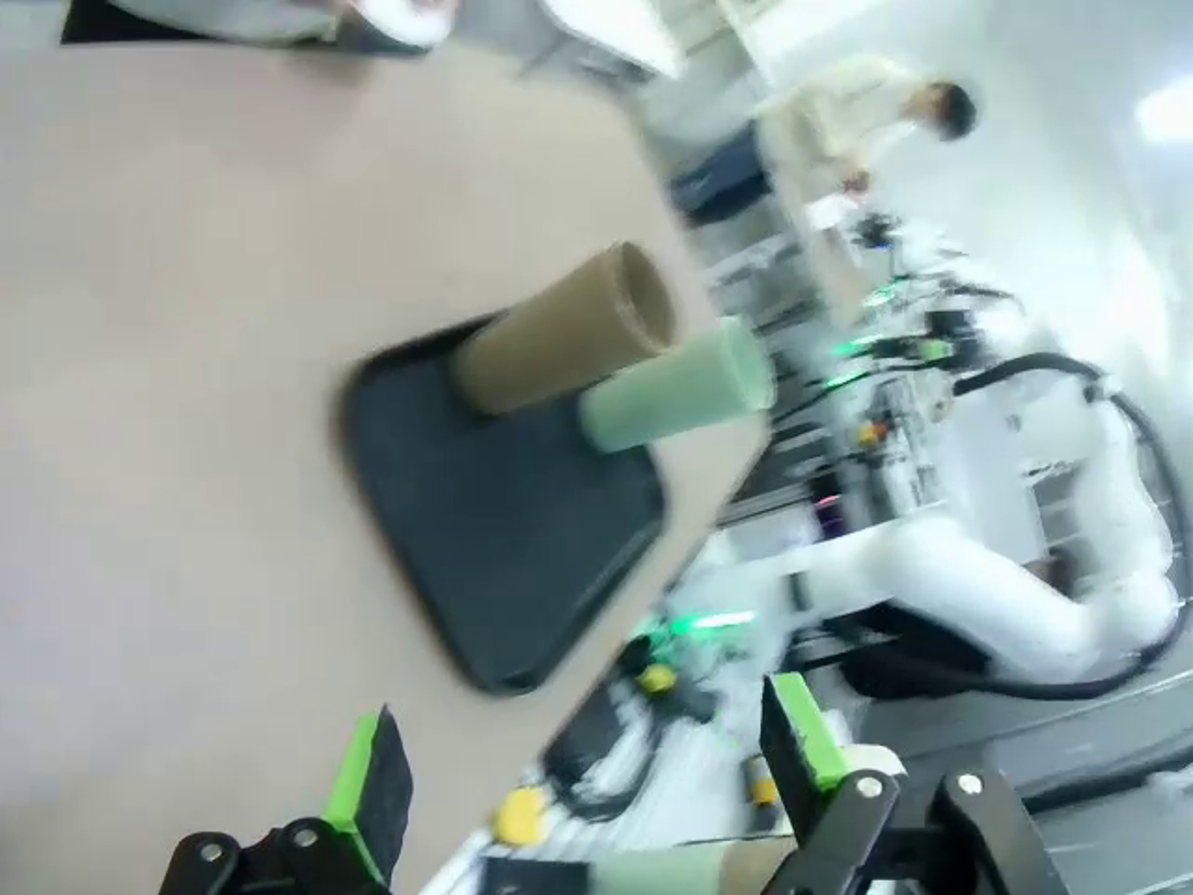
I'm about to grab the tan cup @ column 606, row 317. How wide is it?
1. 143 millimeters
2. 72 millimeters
2. 72 millimeters
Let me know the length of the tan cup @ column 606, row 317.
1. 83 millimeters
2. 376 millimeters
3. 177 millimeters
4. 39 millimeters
3. 177 millimeters
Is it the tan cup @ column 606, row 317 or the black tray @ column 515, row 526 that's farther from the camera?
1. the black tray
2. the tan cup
1. the black tray
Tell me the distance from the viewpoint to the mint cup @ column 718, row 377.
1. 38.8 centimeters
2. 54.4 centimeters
2. 54.4 centimeters
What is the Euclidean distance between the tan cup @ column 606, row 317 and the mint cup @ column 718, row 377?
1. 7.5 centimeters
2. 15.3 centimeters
2. 15.3 centimeters
